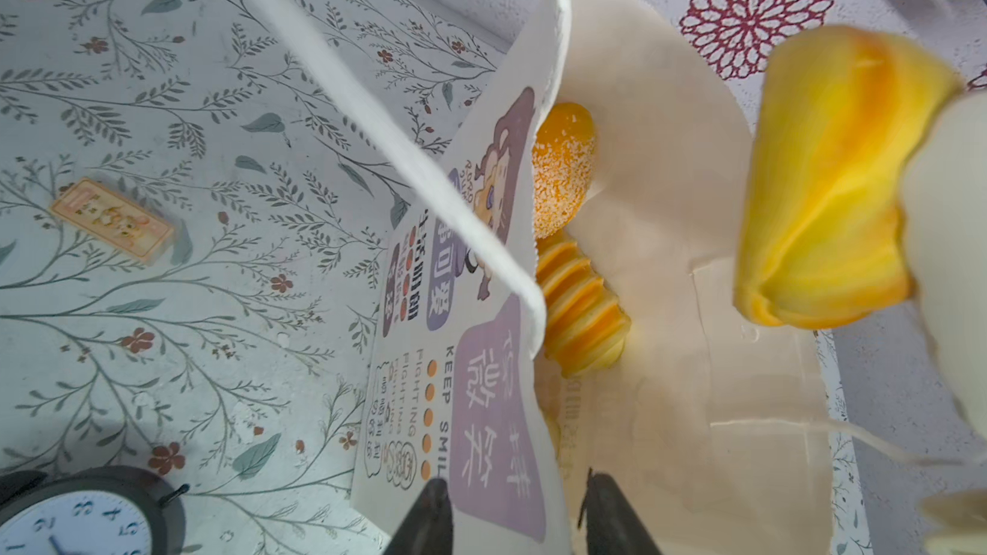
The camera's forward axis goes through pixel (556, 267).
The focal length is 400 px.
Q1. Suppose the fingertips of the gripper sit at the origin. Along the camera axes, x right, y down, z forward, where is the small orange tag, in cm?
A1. (-27.7, -8.2, 17.9)

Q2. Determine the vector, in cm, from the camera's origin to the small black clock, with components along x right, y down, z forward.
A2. (-24.8, 14.0, 21.3)

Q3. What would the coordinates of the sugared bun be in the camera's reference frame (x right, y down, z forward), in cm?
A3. (2.0, -4.7, 21.8)

